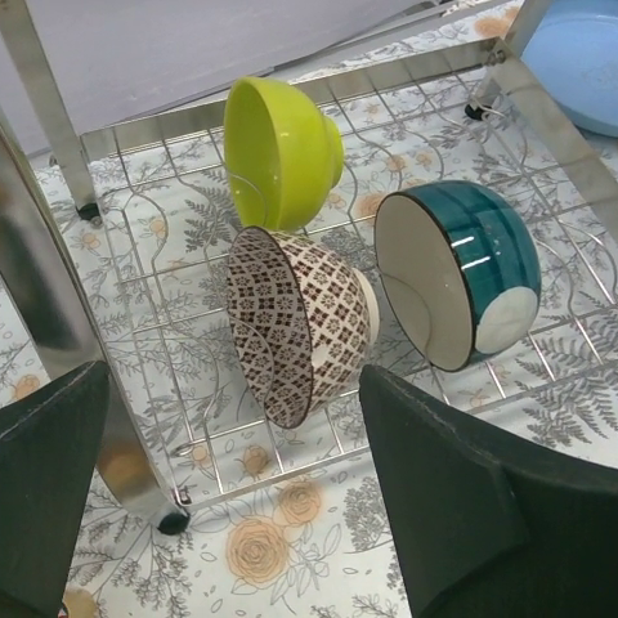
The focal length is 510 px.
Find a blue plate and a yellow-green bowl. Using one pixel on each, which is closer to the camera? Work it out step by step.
Blue plate: pixel (592, 52), depth ≈ 51.6 cm
Yellow-green bowl: pixel (283, 147), depth ≈ 29.3 cm
Depths: 29.3 < 51.6
Answer: yellow-green bowl
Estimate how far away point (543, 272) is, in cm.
41.0
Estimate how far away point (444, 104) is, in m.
0.49
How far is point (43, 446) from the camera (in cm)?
10.2
